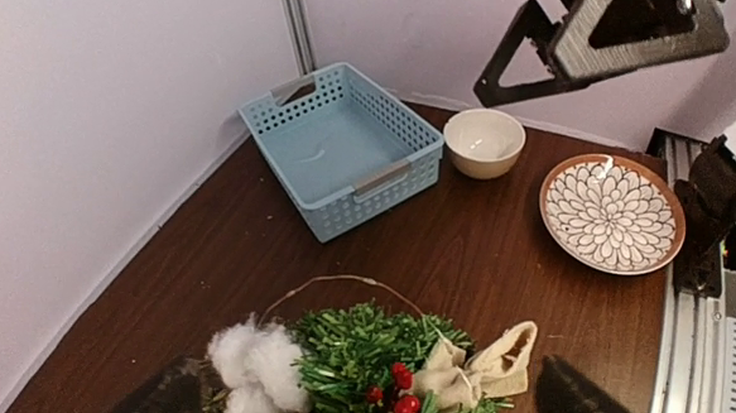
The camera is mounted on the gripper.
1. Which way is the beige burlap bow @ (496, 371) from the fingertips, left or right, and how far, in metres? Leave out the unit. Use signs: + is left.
-0.072
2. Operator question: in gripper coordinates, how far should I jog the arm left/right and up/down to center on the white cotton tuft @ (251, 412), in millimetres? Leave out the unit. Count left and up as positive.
60, -105
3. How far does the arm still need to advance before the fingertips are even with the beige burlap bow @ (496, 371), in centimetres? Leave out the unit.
8.3
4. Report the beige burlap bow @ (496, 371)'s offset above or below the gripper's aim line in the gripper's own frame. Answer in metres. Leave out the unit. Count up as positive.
-0.107
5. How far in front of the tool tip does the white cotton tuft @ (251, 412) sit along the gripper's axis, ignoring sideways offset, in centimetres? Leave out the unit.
5.4
